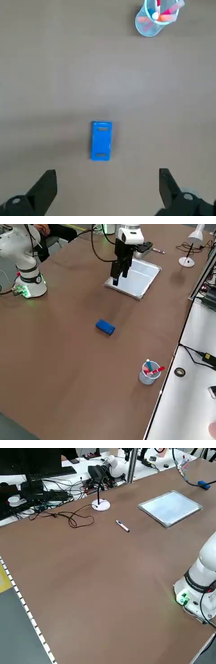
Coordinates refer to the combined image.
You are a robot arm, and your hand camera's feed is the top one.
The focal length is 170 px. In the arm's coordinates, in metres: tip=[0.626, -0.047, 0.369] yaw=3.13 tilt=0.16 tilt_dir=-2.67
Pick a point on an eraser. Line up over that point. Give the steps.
Eraser: at (101, 140)
Going straight down, the gripper lands at: (99, 124)
Gap right in the image ≈ 0.004 m
Gap up in the image ≈ -0.043 m
Image right, in the arm's axes = (cos(yaw), sin(yaw)) = (cos(3.13), sin(3.13)) = (-1.000, 0.012)
Image up, in the arm's axes = (-sin(yaw), cos(yaw)) = (-0.012, -1.000)
Move = gap right × image right + gap up × image up = 0.004 × (-1.000, 0.012) + (-0.043) × (-0.012, -1.000) = (-0.003, 0.043) m
New position = tip + move = (0.626, -0.047) + (-0.003, 0.043) = (0.623, -0.004) m
Length of the move = √((-0.003)² + 0.043²) = 0.043 m
Already lined up (within 0.02 m)? 0.043 ≥ 0.02, so no
